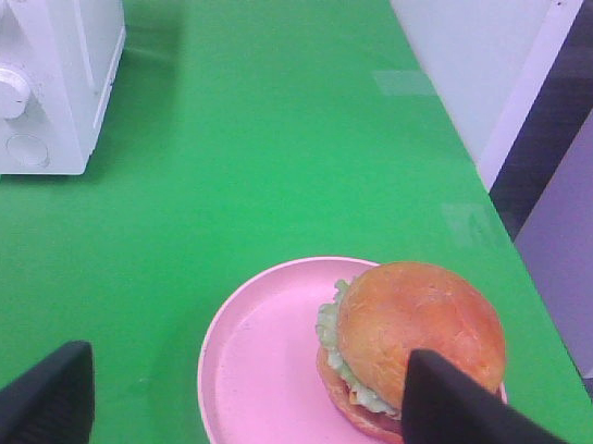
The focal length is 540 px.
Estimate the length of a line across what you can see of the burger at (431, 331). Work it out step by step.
Physical size ≈ 11.5 cm
Endpoints: (325, 385), (489, 303)
Apparent size = √((489 - 325)² + (385 - 303)²) = 183 px
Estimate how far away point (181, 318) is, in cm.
41.0
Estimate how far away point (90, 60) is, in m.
0.500
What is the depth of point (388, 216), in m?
0.490
